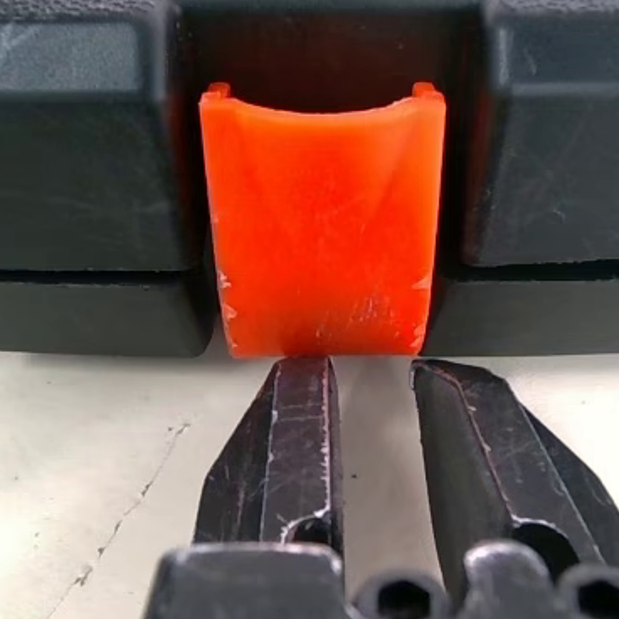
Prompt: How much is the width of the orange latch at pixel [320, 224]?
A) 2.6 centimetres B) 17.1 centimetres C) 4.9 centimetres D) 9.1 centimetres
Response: A

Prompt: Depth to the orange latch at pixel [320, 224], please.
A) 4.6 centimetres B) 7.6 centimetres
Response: B

